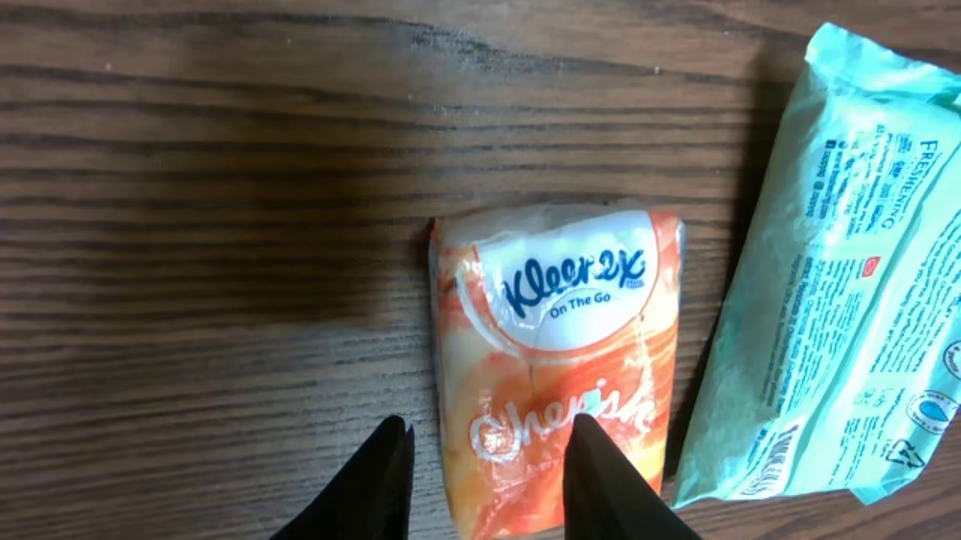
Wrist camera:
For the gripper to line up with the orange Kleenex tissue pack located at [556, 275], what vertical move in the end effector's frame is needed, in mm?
Up by 30 mm.
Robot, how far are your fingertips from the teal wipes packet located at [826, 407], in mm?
Around 100 mm.
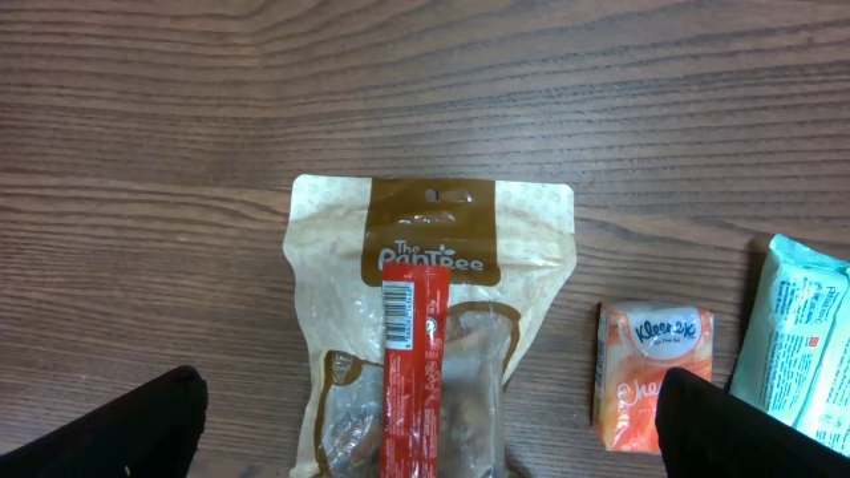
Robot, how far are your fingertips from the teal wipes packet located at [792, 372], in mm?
Around 225 mm.
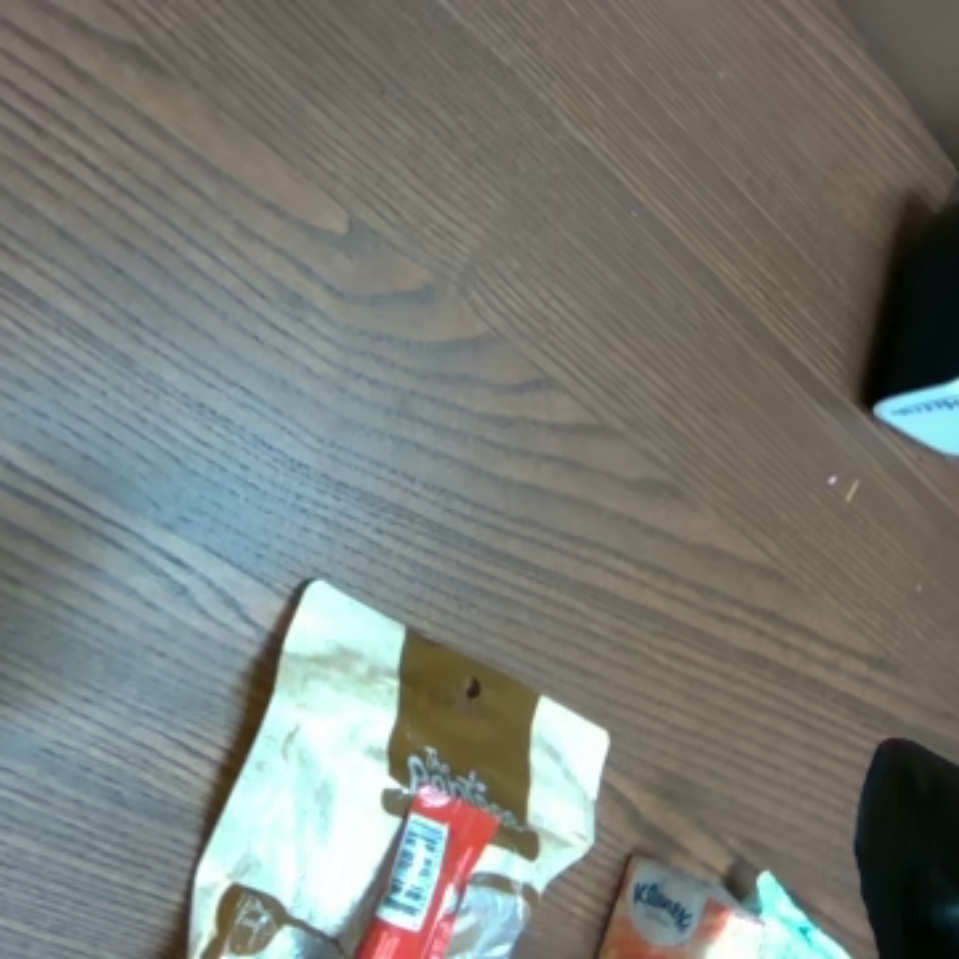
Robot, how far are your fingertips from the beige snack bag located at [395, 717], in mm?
Around 195 mm.
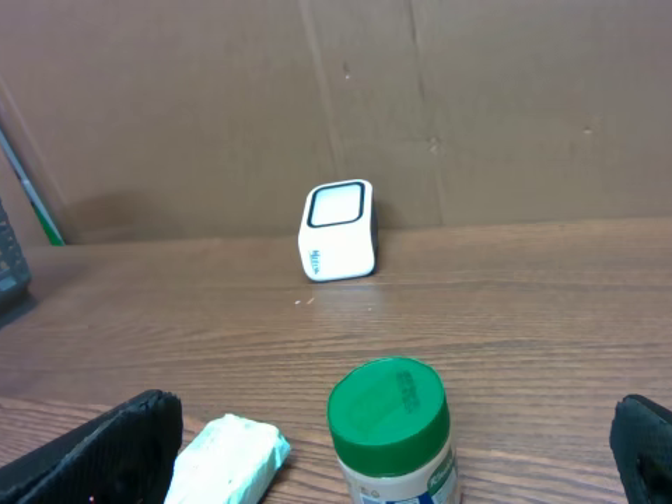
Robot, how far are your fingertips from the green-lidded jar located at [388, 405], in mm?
Around 154 mm.
